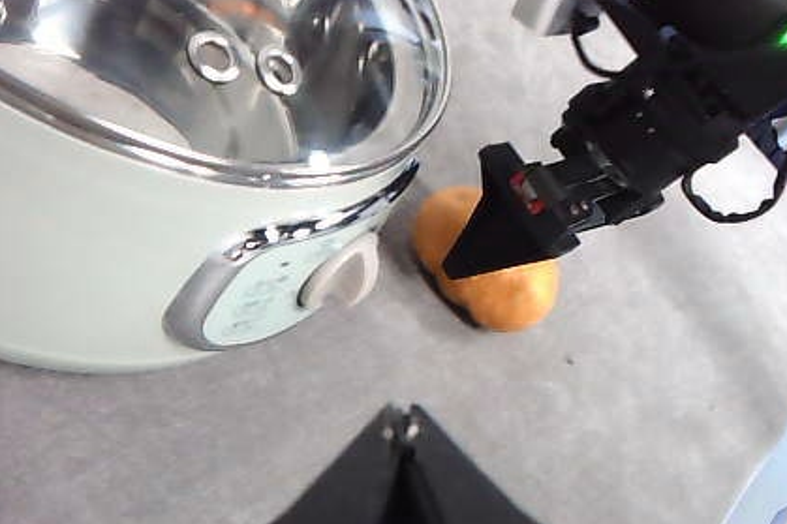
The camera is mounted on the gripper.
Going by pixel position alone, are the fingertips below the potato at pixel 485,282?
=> yes
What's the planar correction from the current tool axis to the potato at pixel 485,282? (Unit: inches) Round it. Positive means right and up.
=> (2, -4)
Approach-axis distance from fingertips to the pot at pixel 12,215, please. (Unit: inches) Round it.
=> 5
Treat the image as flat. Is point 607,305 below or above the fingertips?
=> above
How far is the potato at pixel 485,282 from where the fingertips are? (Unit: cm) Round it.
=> 34
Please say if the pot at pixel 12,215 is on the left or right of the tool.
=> left
